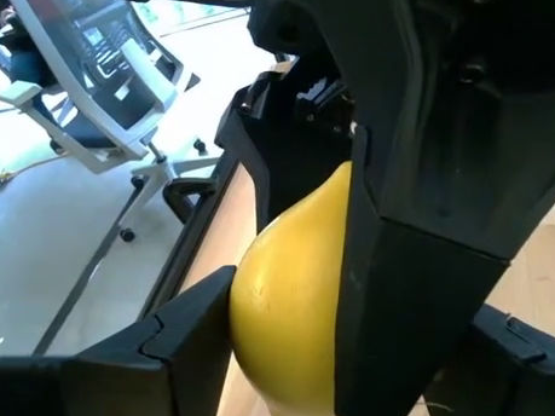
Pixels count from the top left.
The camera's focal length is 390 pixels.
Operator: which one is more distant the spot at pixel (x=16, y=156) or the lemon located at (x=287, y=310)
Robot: Of the spot at pixel (x=16, y=156) and the lemon located at (x=287, y=310), the more remote from the camera is the spot at pixel (x=16, y=156).
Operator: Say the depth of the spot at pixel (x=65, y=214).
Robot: The distance from the camera to the spot at pixel (x=65, y=214) is 2.327 m.
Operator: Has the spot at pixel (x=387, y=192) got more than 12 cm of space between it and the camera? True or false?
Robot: false
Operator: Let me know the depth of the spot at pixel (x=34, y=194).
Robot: The range from the camera to the spot at pixel (x=34, y=194) is 2.624 m.
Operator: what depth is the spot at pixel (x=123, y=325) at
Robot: The range from the camera to the spot at pixel (x=123, y=325) is 1.602 m.
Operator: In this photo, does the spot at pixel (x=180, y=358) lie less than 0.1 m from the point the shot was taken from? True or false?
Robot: true
